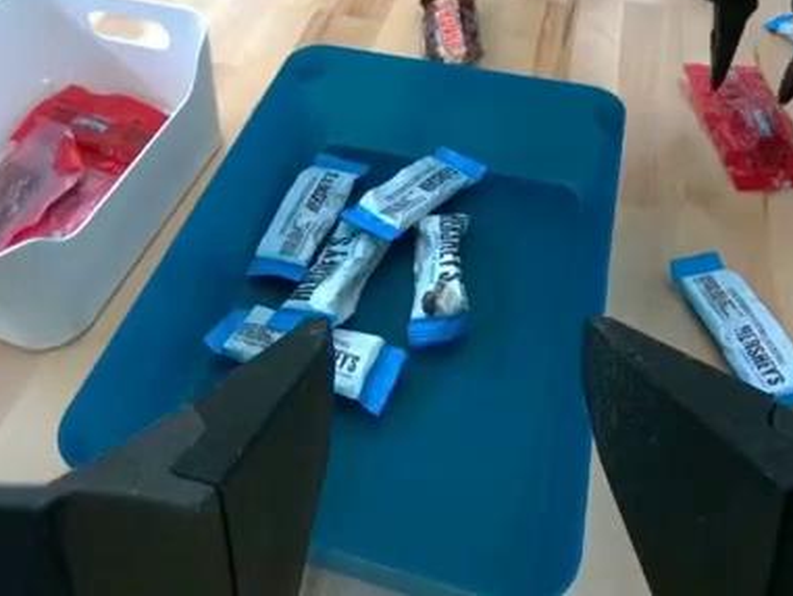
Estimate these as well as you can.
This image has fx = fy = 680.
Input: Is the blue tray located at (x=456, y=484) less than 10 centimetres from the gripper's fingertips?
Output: no
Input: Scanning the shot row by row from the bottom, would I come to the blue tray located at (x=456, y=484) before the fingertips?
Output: yes
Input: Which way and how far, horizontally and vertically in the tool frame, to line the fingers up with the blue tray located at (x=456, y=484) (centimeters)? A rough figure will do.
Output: 1 centimetre to the right / 15 centimetres down
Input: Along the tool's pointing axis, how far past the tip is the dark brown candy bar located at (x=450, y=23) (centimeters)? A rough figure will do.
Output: around 40 centimetres
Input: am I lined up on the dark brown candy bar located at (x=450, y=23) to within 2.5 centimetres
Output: no
